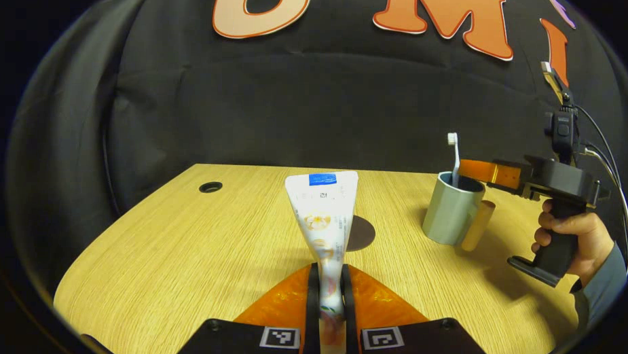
The image puts pixel (x=295, y=334) at a depth of 6.2 centimetres.
The z-distance from the camera to pixel (x=463, y=243) is 25.1 centimetres.
Subtracting the depth of pixel (x=395, y=219) from that of pixel (x=396, y=135) gives 14.8 centimetres.
Pixel (x=349, y=143) appears at a camera distance of 53.7 centimetres.
From the viewpoint of this photo, pixel (x=505, y=134) is 45.3 centimetres away.
